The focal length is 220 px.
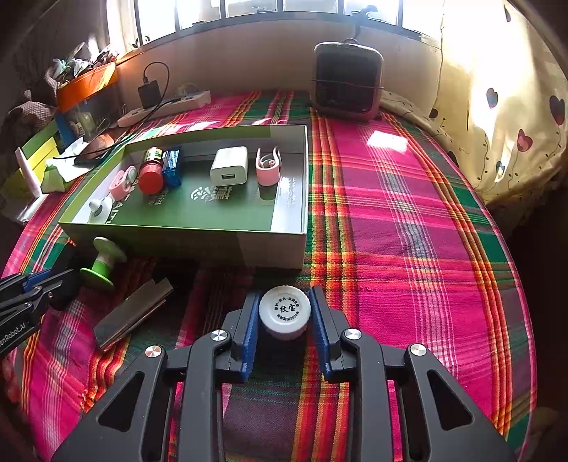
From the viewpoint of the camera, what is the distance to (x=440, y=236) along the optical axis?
0.153m

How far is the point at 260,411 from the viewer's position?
8.6 centimetres

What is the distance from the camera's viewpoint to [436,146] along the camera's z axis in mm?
274

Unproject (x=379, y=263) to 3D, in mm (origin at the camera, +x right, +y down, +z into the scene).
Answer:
(67, 17, 141)

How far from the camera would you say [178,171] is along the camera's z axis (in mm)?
195

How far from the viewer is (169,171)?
185 mm

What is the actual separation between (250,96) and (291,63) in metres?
0.131

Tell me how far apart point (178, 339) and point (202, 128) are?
0.306 metres

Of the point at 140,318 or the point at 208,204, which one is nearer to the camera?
the point at 140,318

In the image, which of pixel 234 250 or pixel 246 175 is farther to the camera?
pixel 246 175

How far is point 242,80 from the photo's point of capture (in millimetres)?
436

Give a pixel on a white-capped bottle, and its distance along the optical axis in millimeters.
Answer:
[284,311], 105 millimeters

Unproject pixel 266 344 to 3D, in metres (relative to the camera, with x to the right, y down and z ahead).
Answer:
(-0.009, 0.058, 0.111)

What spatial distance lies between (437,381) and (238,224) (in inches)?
6.17

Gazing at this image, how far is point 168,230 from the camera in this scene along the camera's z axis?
0.119 metres

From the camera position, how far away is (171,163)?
7.53 inches

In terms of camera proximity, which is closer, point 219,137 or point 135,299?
point 135,299

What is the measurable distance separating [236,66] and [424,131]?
1.473 ft
